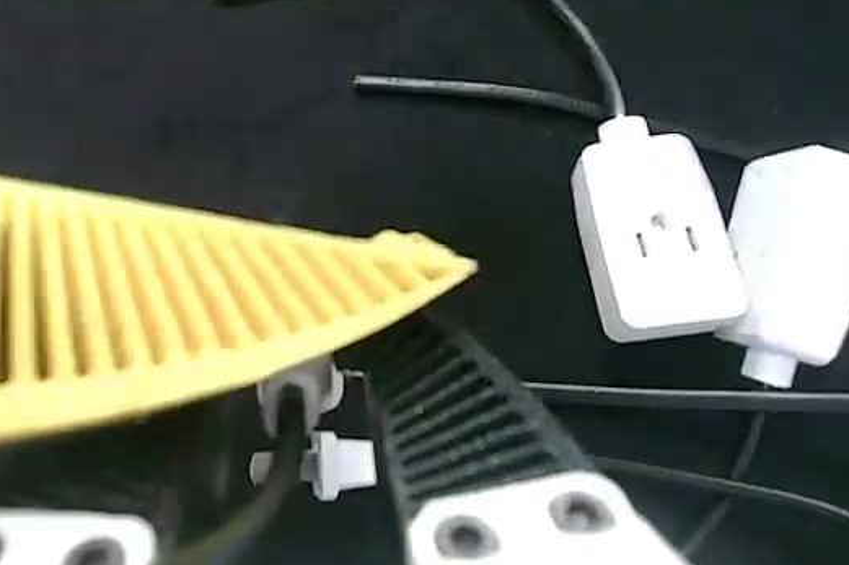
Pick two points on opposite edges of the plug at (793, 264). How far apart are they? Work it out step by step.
Real span: about 5.8 cm
Edge pixels: (763, 383), (824, 147)
Span in the image = sqrt((824 - 763)^2 + (383 - 147)^2) = 244 px
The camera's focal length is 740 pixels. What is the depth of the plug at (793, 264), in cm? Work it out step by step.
Depth = focal length * real span / span in the image = 740 * 5.8 / 244 = 17.6 cm
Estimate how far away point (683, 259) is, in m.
0.18
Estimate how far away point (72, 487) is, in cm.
7.9
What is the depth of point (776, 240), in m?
0.17
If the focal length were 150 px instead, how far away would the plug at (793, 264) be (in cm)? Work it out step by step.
Depth = focal length * real span / span in the image = 150 * 5.8 / 244 = 3.6 cm
